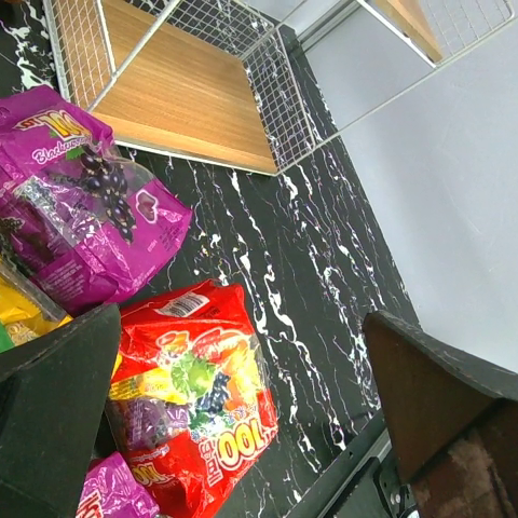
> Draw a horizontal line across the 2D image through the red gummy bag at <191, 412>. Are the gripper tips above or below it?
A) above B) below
A
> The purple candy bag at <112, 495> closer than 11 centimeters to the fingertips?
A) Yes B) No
B
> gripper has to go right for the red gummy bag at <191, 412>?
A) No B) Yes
A
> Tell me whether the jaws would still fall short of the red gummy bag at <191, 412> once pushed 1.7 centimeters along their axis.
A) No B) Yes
B
